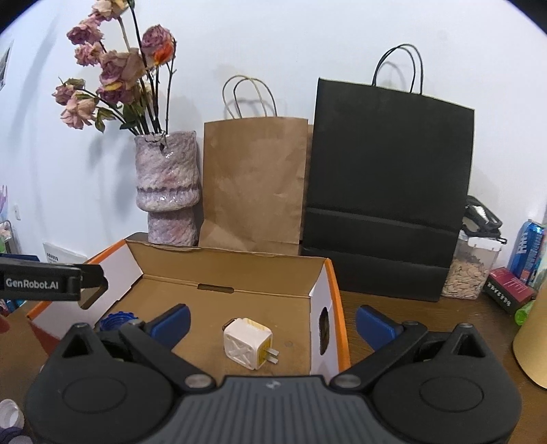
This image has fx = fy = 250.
(1) Which one is deeper in the image, the point at (366, 56) or the point at (72, 259)?
Solution: the point at (72, 259)
(2) Depth estimate for the point at (278, 360), please.
Solution: 10.4 in
(3) depth of the point at (199, 70) relative to the point at (370, 309), how much more
Solution: 12.0 in
